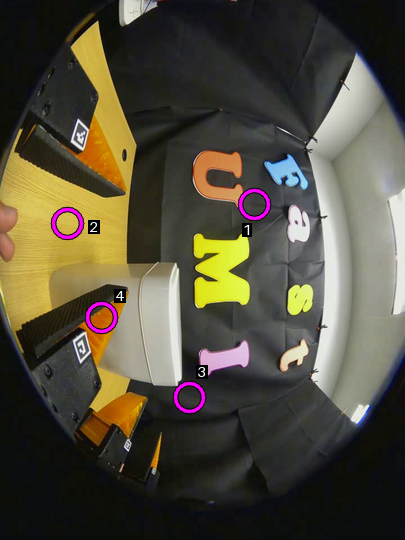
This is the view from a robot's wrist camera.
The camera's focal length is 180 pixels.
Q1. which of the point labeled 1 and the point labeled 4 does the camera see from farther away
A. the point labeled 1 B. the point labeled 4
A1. A

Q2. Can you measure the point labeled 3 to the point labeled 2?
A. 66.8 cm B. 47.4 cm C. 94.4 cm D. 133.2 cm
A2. C

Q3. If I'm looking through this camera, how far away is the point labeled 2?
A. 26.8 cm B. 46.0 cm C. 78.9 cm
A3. A

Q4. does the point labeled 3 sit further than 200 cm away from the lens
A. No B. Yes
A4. A

